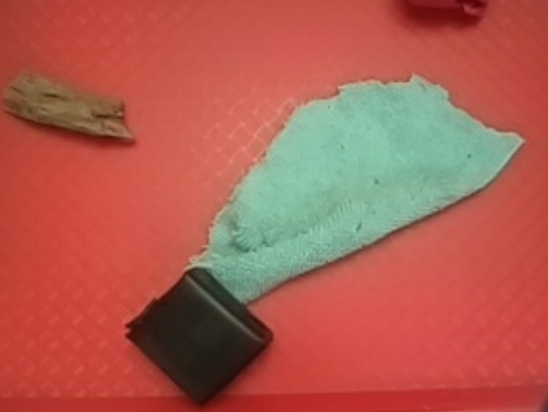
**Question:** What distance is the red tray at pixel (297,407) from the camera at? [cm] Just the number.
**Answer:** 28.2

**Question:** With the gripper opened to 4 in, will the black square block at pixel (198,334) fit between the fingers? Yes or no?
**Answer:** Yes.

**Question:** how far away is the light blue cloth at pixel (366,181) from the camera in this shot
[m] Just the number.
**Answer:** 0.291

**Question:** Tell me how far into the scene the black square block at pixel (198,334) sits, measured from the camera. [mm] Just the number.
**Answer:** 270

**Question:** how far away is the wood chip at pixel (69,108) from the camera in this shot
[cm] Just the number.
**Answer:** 28.6

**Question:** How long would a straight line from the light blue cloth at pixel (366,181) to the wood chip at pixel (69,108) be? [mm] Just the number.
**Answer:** 140

